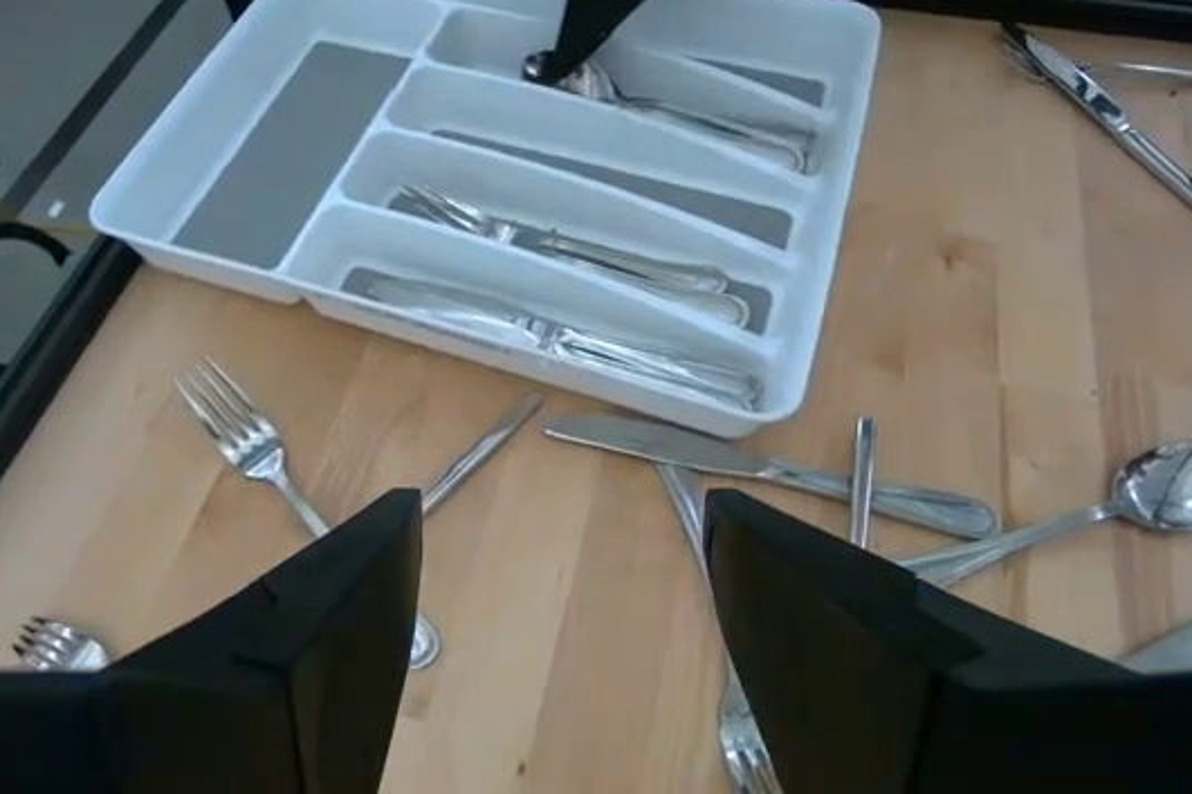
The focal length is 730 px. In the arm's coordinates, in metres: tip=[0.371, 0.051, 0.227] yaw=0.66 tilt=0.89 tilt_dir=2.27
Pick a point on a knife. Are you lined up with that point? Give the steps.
Knife: at (768, 463)
Going straight down, the gripper lands at: (561, 720)
Offset right in the image ≈ 0.106 m
Offset up in the image ≈ 0.115 m
Image right, in the arm's axes = (cos(yaw), sin(yaw)) = (cos(0.66), sin(0.66)) = (0.790, 0.613)
Image up, in the arm's axes = (-sin(yaw), cos(yaw)) = (-0.613, 0.790)
Move = offset right × image right + offset up × image up = 0.106 × (0.790, 0.613) + 0.115 × (-0.613, 0.790) = (0.013, 0.156) m
Goal = tip + move = (0.371, 0.051) + (0.013, 0.156) = (0.384, 0.207) m
Distance to move = √(0.013² + 0.156²) = 0.157 m
Lined up (within 0.02 m)? 0.157 ≥ 0.02, so no
